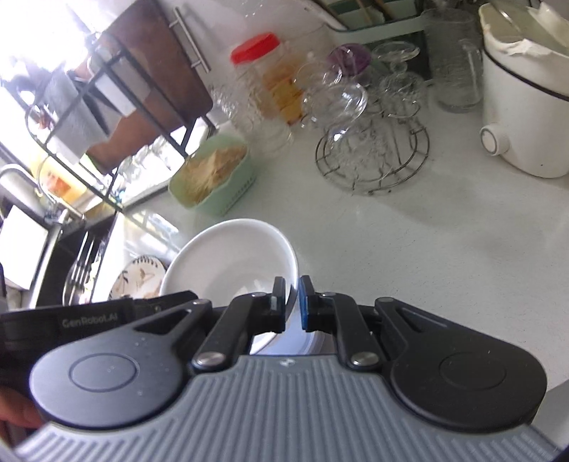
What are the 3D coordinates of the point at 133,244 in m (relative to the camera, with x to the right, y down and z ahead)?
(-0.336, 0.056, 0.498)

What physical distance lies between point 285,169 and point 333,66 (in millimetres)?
180

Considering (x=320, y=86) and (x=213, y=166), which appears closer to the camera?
(x=320, y=86)

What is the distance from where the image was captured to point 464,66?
251 millimetres

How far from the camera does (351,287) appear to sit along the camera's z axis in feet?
0.888

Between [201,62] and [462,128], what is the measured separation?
0.464 meters

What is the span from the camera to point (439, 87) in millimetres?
322

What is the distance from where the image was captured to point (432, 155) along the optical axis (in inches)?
12.25

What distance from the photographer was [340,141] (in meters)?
0.275

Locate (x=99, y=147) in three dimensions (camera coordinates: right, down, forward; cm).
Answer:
(-46.9, -17.7, 51.0)

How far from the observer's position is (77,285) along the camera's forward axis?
628 mm

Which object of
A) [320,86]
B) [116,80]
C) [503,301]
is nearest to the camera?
[503,301]

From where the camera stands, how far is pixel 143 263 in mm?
376

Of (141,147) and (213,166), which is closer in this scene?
(213,166)

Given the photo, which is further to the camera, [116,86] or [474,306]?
[116,86]

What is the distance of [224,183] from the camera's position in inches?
14.02

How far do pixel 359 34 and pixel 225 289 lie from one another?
0.386m

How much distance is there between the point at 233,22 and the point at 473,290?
552 mm

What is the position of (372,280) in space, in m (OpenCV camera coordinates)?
(0.090, 0.066, 0.265)

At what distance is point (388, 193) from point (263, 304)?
0.855ft

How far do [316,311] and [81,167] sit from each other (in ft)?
2.460

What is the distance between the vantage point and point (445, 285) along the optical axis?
227 millimetres

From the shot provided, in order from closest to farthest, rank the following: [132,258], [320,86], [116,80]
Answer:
1. [320,86]
2. [116,80]
3. [132,258]
